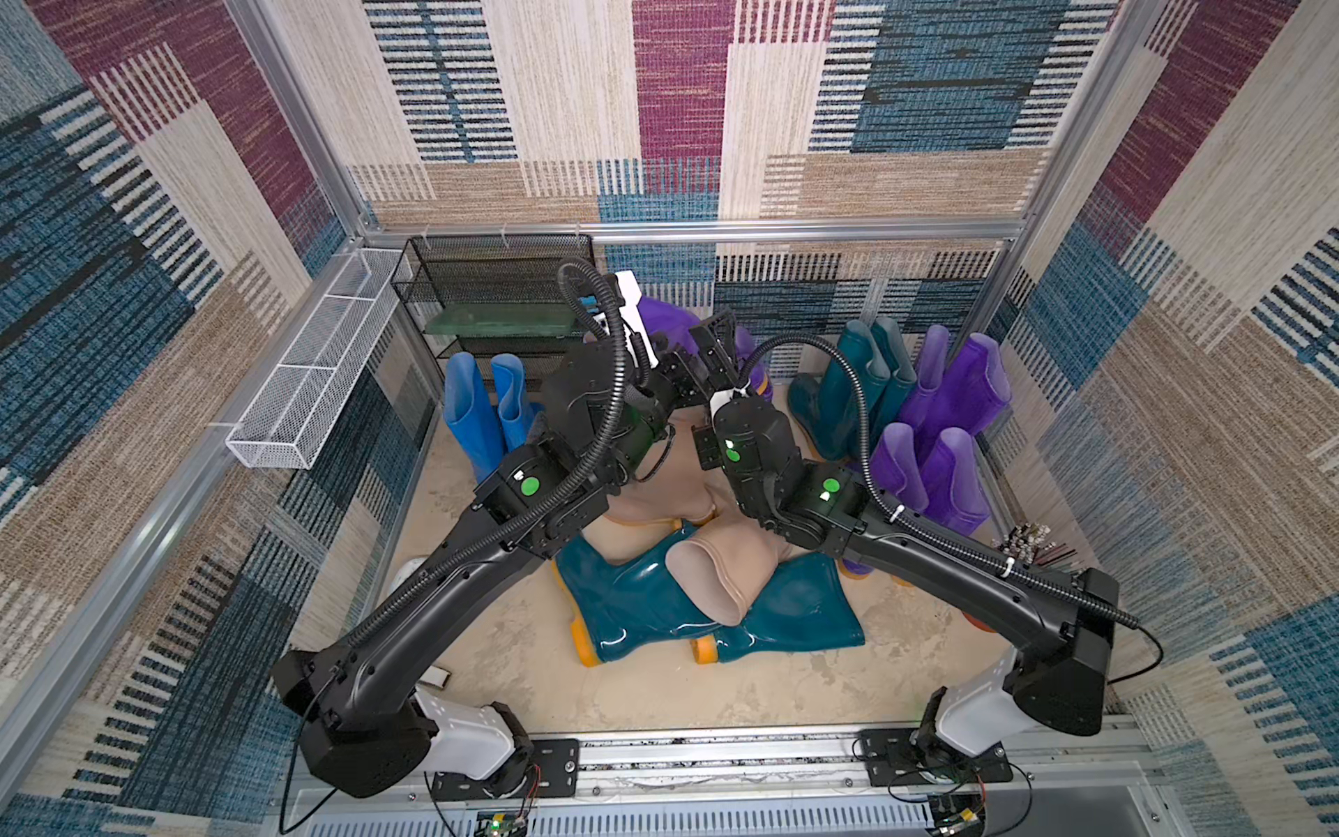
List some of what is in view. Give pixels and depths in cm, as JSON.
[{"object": "green pad on shelf", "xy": [452, 319], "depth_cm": 99.7}, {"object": "white wire mesh basket", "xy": [286, 420], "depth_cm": 71.9}]
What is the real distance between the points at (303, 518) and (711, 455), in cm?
64.6
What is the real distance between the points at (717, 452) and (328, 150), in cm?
79.0
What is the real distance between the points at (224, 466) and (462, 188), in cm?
56.1
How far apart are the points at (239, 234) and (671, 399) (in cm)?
64.3
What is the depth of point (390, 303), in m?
0.898
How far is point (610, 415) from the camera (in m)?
0.338
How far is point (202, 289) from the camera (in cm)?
64.1
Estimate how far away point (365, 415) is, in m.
0.974
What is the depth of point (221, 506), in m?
0.664
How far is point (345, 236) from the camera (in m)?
0.928
